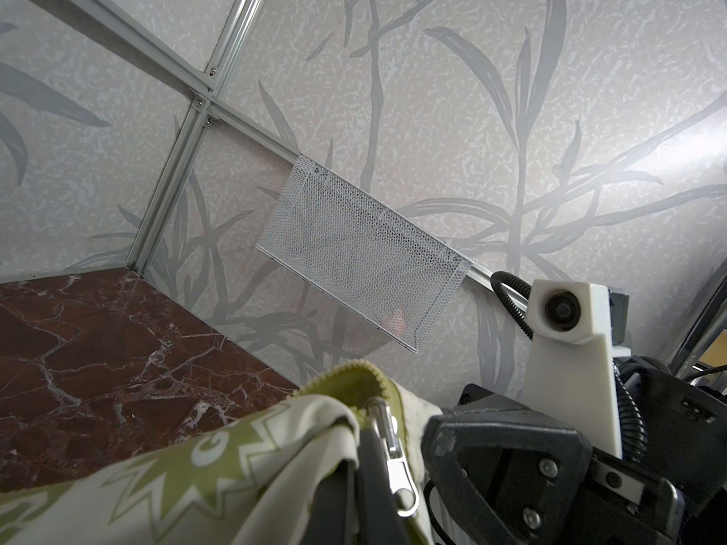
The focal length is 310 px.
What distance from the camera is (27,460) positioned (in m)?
0.28

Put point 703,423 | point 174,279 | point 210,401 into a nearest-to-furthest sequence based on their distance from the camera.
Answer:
point 703,423 → point 210,401 → point 174,279

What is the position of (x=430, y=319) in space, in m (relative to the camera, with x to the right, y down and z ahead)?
(0.117, 0.079, 0.547)

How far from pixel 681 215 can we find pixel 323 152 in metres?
0.68

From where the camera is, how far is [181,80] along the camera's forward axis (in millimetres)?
529

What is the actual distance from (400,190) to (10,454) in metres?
0.62

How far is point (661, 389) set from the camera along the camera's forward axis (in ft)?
0.63

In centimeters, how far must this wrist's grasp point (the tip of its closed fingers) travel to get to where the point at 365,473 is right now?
2.2

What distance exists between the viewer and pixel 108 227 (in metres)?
0.59

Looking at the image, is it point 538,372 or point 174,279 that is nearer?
point 538,372

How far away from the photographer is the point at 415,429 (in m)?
0.12

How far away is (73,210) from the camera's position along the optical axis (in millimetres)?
508

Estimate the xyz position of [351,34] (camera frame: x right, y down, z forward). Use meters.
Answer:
(-0.025, -0.434, 0.595)

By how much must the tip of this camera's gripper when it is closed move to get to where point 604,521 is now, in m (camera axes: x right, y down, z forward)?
(0.109, 0.052, 0.044)

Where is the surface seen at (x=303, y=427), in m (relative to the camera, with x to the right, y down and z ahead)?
(-0.017, 0.041, 0.086)

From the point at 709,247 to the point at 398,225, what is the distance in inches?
22.64

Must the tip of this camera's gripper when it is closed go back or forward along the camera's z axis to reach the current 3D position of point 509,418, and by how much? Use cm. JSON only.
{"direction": "forward", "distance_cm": 4.8}

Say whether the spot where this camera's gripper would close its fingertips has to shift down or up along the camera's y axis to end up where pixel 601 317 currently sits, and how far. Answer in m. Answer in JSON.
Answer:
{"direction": "up", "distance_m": 0.029}

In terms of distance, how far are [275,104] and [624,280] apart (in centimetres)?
76.4

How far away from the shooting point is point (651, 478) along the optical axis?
0.446 ft

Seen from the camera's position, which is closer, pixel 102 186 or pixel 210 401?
pixel 210 401

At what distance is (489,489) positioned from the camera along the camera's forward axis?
5.93 inches

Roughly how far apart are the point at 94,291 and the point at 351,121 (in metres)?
0.55

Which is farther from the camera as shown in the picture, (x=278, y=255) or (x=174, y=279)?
(x=174, y=279)

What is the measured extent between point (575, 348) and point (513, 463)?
6.8cm

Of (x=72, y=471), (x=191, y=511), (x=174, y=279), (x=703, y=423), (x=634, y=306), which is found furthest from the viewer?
(x=174, y=279)

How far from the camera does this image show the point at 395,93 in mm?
600
